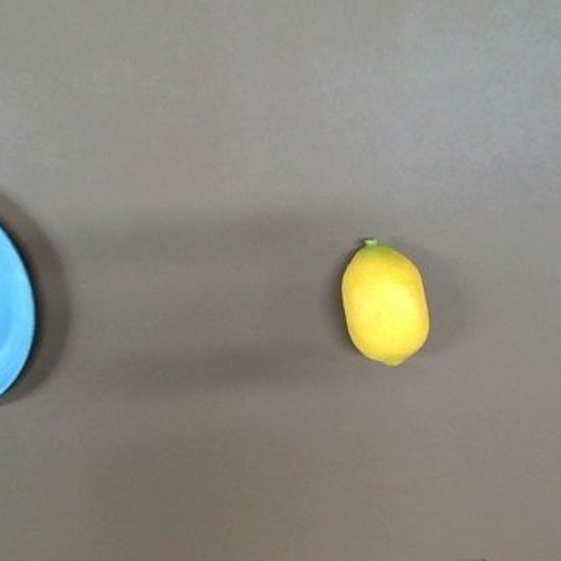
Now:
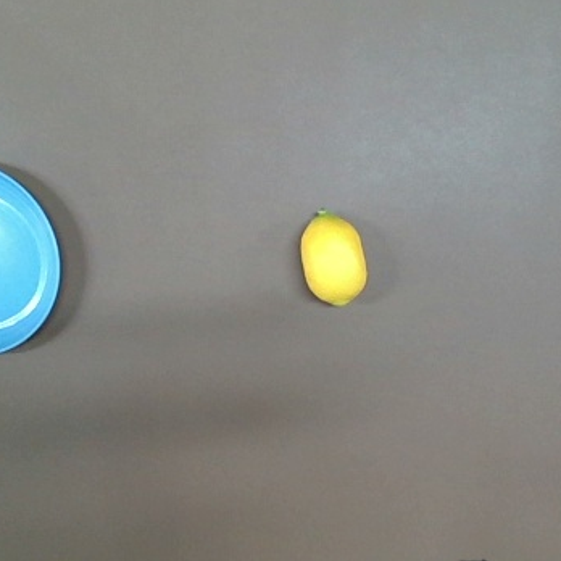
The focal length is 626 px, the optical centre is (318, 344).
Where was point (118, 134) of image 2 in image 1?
[103, 137]
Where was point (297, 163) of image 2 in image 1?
[338, 174]
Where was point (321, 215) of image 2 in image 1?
[370, 246]
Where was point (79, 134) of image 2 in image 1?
[53, 137]
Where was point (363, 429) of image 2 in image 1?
[418, 507]
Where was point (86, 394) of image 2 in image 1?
[76, 457]
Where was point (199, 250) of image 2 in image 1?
[210, 286]
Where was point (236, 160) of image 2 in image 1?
[257, 170]
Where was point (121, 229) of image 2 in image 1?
[111, 259]
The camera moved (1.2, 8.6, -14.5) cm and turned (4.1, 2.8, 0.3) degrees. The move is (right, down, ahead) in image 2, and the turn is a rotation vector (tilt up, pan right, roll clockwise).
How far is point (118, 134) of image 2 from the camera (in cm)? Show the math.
In image 1: (103, 137)
Lens distortion: small
Without the rotation = (103, 137) rotated by (-4.1, -2.8, -0.3) degrees = (72, 184)
Parallax in y = 184 − 134 = 50 px
Pixels from centre = 184 − 344 = -160 px
Depth = (focal length × move down − pixels from centre × move ahead) ÷ parallax = (626 × 8.6 − (-160) × (-14.5)) ÷ 50 = (5383.6 − 2320) ÷ 50 = 3063.6 ÷ 50 = 61.3 cm
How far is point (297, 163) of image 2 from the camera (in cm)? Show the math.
In image 1: (338, 174)
Lens distortion: small
Without the rotation = (338, 174) rotated by (-4.1, -2.8, -0.3) degrees = (307, 221)
Parallax in y = 221 − 163 = 58 px
Pixels from centre = 221 − 344 = -123 px
Depth = (focal length × move down − pixels from centre × move ahead) ÷ parallax = (626 × 8.6 − (-123) × (-14.5)) ÷ 58 = (5383.6 − 1783.5) ÷ 58 = 3600.1 ÷ 58 = 62.1 cm
